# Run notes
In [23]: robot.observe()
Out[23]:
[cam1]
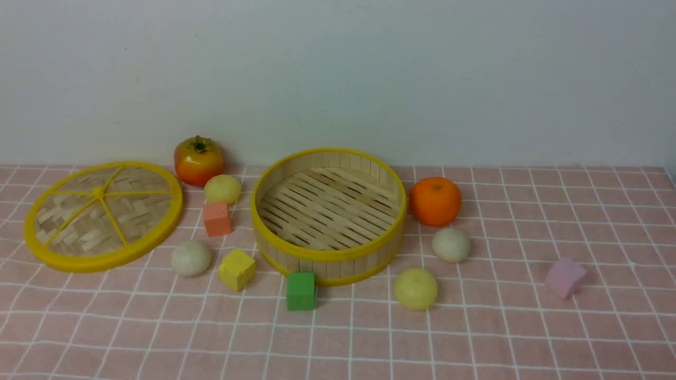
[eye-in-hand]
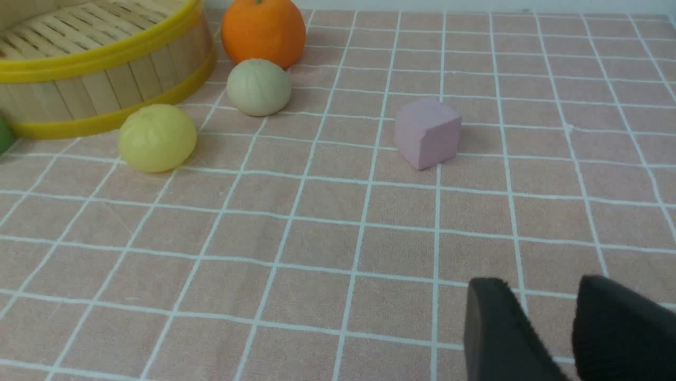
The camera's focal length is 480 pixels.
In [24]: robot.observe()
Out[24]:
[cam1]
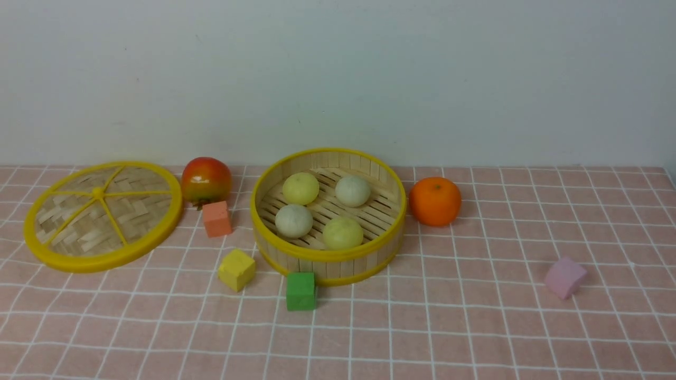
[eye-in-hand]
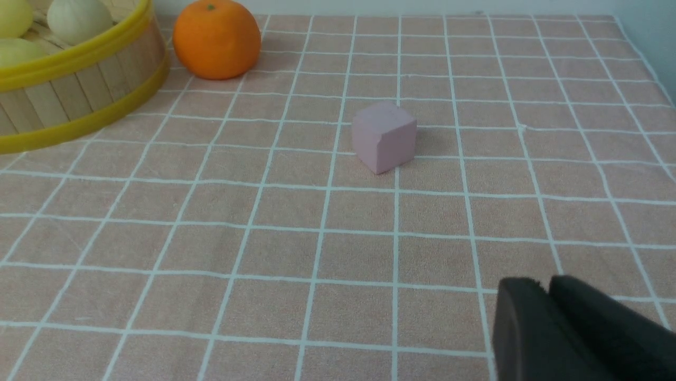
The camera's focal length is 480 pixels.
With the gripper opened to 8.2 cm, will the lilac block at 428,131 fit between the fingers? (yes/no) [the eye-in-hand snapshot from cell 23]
Yes
